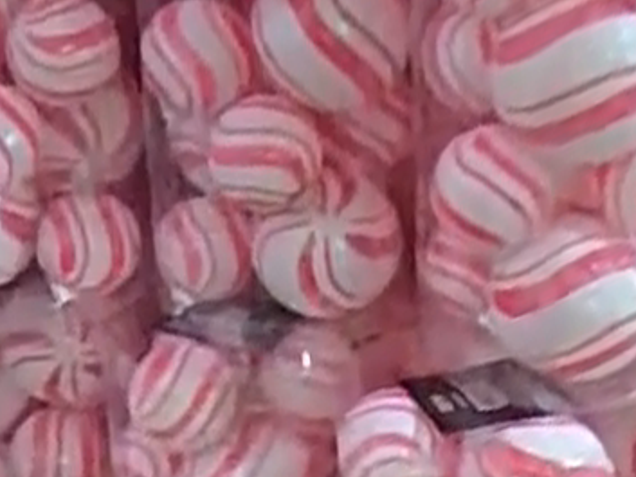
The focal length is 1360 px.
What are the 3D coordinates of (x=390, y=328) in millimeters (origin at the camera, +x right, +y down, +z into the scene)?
(34, 42, 639)

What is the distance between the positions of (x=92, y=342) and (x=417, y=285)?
163 mm

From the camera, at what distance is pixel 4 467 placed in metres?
0.755

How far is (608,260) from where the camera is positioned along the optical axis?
56.0 cm

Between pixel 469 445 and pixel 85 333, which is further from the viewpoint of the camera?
pixel 85 333

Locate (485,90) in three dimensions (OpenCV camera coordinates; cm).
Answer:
(6.8, -6.0, 56.1)

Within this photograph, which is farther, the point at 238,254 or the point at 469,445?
the point at 238,254

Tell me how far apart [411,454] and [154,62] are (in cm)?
22.2

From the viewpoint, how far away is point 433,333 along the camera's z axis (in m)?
0.630

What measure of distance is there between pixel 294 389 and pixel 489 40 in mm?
182

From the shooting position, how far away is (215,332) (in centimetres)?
63.7

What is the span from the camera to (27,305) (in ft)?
2.171

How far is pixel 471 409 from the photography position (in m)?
0.580

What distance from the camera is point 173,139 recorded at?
65.3 centimetres

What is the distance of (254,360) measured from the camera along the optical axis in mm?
623

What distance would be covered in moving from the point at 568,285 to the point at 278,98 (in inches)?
5.73

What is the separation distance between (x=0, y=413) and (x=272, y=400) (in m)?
0.181

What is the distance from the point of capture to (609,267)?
56.2 cm

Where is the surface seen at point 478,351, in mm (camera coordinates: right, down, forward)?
(74, 53, 633)

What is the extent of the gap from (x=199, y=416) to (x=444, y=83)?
0.608ft
